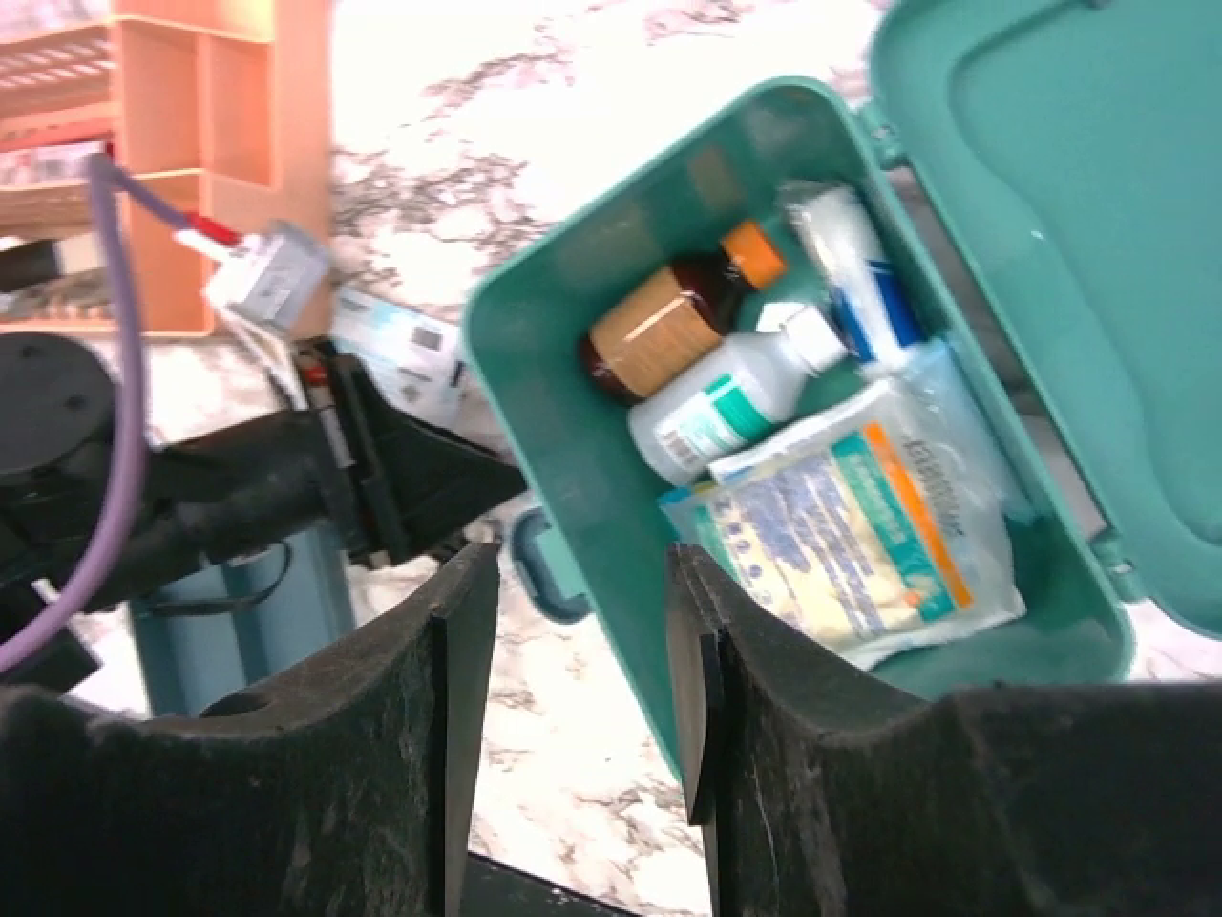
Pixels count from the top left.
The brown bottle at <659, 329> width? A rough figure will do.
About 42 millimeters.
Between the brown bottle at <659, 329> and the printed packet, what's closest to the camera?
The printed packet.
Distance, the white bottle at <736, 400> to the printed packet at <869, 526>? A rough figure will do.
About 78 millimeters.
